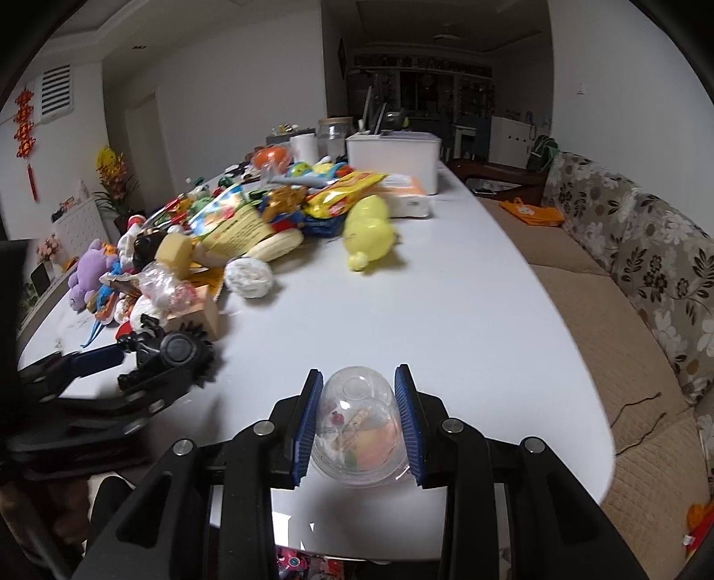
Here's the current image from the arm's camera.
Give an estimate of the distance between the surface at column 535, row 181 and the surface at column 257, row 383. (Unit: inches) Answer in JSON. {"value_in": 76.8}
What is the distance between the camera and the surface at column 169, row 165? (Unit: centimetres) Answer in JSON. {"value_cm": 278.9}
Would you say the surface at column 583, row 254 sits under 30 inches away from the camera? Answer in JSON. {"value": false}
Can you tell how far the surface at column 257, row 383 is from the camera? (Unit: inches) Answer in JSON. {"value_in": 6.9}
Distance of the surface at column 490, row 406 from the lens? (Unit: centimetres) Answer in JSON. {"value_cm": 15.3}
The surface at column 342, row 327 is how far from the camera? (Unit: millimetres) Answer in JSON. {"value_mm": 214}
